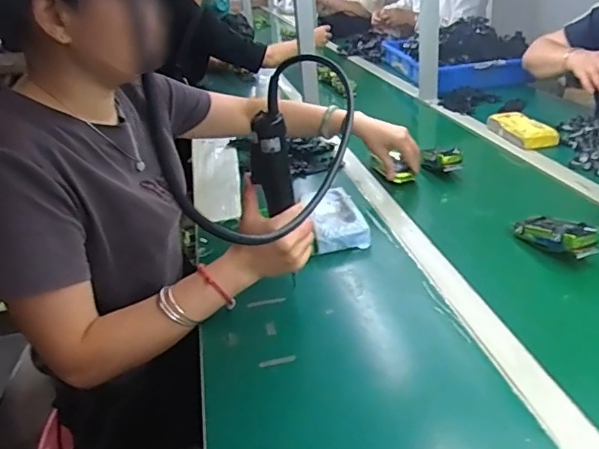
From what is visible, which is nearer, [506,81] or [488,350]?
[488,350]

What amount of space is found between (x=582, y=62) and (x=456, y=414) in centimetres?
94.0

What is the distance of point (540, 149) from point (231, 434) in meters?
0.868

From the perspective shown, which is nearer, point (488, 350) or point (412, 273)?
point (488, 350)

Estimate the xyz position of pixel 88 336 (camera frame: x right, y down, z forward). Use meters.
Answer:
(-0.238, 0.127, 0.603)

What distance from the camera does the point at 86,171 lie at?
1.990ft

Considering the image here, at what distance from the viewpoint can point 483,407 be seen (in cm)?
48.0

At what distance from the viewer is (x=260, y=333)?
2.008ft

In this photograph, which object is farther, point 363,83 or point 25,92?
point 363,83

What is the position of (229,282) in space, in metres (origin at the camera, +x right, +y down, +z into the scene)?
(-0.084, 0.070, 0.629)

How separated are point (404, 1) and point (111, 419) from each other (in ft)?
6.897

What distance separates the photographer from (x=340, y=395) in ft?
1.729

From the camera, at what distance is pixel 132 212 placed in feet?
2.191

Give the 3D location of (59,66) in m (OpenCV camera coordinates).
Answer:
(-0.273, -0.180, 0.603)

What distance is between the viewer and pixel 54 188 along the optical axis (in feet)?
1.858

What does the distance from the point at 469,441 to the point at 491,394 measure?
56 mm

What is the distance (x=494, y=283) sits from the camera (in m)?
0.682

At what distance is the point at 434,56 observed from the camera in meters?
1.375

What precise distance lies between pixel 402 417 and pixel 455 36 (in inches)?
49.65

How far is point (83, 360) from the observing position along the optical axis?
0.590 meters

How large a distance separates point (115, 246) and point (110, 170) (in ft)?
0.465

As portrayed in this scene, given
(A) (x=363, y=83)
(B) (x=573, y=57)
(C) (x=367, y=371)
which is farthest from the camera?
(A) (x=363, y=83)

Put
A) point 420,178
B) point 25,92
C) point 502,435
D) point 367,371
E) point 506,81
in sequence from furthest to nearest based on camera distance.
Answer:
point 506,81, point 420,178, point 25,92, point 367,371, point 502,435
